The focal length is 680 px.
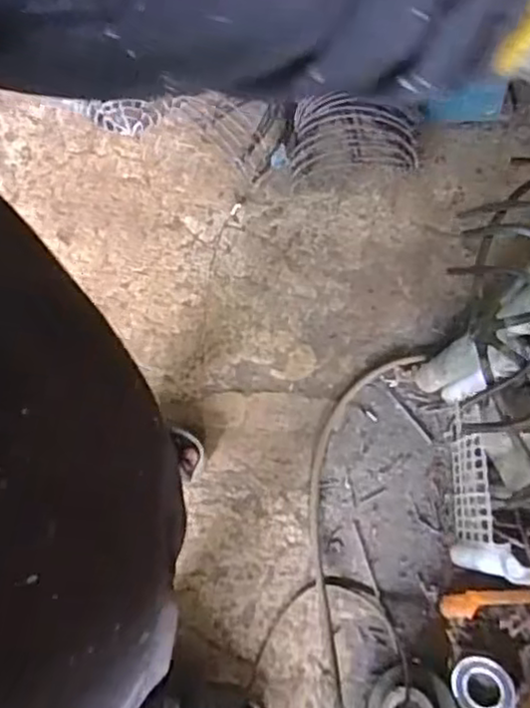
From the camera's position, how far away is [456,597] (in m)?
1.12

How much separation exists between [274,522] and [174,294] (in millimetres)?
443

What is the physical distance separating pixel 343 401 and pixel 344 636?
363 millimetres

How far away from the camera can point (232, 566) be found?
1.23 meters

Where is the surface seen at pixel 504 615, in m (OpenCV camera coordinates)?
(0.367, 0.376, 1.138)

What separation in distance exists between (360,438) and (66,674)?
1.02 meters

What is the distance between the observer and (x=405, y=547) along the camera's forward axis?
48.49 inches

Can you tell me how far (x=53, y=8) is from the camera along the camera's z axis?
9.92 inches

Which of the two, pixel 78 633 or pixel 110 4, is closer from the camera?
pixel 110 4

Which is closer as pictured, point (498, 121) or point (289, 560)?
point (289, 560)

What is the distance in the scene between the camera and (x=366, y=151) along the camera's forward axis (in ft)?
4.23

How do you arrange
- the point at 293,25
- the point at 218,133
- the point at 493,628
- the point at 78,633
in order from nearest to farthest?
the point at 293,25, the point at 78,633, the point at 493,628, the point at 218,133

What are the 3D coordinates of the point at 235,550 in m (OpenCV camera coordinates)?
(-0.046, 0.308, 1.240)

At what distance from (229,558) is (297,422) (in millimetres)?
246

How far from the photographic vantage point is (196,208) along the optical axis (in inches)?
53.59

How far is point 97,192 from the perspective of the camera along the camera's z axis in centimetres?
137.4

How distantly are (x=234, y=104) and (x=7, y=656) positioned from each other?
3.958 feet

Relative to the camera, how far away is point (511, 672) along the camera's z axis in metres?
1.12

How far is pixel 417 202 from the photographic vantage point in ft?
4.46

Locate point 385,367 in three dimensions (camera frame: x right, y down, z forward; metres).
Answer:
(0.225, 0.012, 1.288)

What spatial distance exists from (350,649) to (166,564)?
92.7cm

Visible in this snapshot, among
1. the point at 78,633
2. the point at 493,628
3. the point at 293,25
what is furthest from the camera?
the point at 493,628
